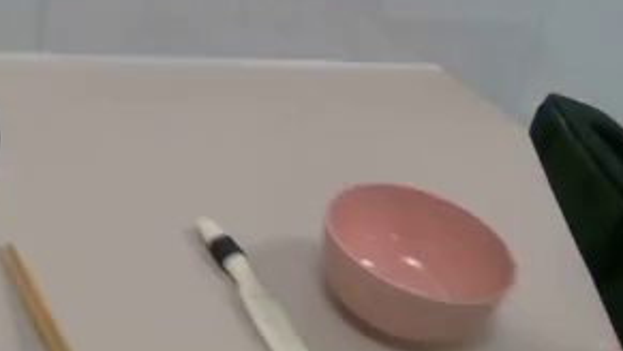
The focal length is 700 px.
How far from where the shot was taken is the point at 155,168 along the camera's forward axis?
0.678 metres

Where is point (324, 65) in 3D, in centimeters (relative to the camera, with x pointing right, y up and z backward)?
(1.4, 16.2, -105.0)

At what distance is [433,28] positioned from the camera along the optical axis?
1.119 m

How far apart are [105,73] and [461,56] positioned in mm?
606

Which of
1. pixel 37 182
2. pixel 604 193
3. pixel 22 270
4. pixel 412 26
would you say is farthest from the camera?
pixel 412 26

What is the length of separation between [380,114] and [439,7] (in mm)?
259

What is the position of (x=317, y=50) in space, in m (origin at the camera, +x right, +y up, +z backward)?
(0.005, 0.181, -1.029)

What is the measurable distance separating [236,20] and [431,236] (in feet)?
1.483

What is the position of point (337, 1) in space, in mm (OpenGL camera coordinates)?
(31, 244, -997)

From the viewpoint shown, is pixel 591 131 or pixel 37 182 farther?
pixel 37 182

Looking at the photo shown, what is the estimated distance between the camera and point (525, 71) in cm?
128.5

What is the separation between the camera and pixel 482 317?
52.0 centimetres

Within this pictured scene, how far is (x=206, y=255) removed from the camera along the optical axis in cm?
58.3

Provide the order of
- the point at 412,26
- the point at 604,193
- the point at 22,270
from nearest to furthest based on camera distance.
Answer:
the point at 604,193, the point at 22,270, the point at 412,26

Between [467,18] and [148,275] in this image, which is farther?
[467,18]

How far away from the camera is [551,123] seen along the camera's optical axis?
13.1cm

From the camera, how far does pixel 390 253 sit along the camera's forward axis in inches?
24.28

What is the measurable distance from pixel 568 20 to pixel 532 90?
13.5 cm

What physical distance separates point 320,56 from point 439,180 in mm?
311

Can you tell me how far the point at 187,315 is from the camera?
0.516 meters

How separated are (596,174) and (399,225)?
51.2 centimetres

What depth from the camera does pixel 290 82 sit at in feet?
3.142

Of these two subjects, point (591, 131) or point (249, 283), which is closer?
point (591, 131)
